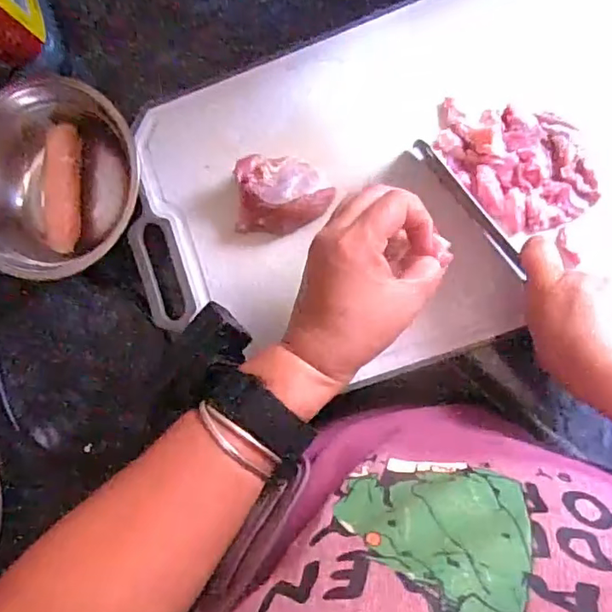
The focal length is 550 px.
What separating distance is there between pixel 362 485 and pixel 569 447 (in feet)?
0.699

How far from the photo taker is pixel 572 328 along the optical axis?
313 millimetres

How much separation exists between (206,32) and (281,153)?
0.416ft

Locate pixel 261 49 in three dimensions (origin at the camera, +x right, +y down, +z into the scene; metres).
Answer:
(-0.036, -0.208, 0.450)

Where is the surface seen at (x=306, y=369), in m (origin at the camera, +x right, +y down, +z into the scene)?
(0.000, 0.035, 0.304)

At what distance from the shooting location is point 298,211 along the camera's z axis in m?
0.395

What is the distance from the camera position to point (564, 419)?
0.400 meters

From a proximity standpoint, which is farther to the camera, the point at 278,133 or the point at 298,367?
the point at 278,133

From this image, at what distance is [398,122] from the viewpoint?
40.8 cm

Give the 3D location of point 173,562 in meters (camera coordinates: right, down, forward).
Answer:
(-0.064, 0.124, 0.268)

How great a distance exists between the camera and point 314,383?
30.4 centimetres

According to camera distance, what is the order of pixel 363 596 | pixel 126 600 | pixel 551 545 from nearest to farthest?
pixel 363 596, pixel 551 545, pixel 126 600

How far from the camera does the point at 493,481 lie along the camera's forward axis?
0.841ft

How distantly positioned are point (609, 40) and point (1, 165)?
1.503 ft

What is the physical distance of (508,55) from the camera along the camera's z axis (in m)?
0.409

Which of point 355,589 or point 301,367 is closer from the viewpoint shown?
point 355,589

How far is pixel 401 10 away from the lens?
0.416 meters

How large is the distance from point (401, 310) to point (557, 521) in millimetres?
129

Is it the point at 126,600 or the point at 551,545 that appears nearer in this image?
the point at 551,545

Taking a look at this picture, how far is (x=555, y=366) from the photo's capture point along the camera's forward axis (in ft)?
1.063

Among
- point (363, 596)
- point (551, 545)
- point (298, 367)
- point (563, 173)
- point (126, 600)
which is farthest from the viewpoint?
point (563, 173)

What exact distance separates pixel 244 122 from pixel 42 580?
0.315 meters

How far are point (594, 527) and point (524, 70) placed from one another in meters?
0.320
